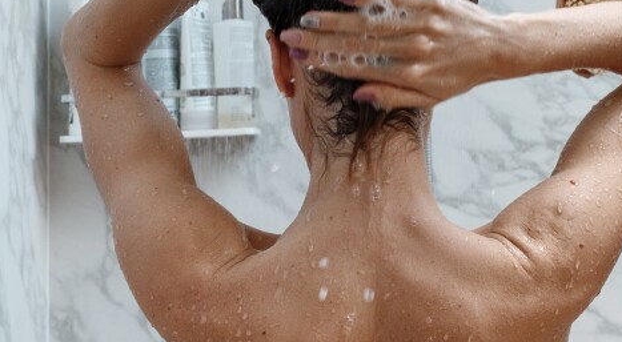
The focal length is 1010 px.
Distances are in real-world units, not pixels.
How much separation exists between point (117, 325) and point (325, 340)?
99cm

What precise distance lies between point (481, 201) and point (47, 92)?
829 millimetres

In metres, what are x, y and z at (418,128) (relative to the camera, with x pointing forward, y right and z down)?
(1.07, 0.12, -0.05)

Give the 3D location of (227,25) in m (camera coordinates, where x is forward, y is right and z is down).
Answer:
(1.79, -0.15, -0.26)

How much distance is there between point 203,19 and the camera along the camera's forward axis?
1802 mm

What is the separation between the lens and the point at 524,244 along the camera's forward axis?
103cm

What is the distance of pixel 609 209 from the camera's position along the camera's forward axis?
1.06 metres

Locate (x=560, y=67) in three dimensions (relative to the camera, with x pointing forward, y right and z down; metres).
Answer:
(1.05, 0.26, -0.11)

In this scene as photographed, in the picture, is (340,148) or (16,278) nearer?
(340,148)

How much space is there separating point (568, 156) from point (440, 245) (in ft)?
0.67

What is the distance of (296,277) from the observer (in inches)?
40.3

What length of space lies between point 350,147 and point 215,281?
0.20 metres

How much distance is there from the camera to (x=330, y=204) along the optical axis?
105 cm

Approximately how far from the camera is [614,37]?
1.09 m

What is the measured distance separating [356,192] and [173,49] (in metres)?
0.83

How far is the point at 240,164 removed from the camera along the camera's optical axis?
189 centimetres

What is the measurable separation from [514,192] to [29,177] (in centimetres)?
88

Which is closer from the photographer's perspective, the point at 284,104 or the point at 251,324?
the point at 251,324

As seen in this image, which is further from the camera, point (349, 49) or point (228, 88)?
point (228, 88)

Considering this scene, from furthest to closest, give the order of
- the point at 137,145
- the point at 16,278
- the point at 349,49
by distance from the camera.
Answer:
the point at 16,278 → the point at 137,145 → the point at 349,49

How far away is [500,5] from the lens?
187 centimetres

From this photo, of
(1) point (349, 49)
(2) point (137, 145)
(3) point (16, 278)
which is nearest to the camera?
(1) point (349, 49)

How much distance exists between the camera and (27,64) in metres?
1.80
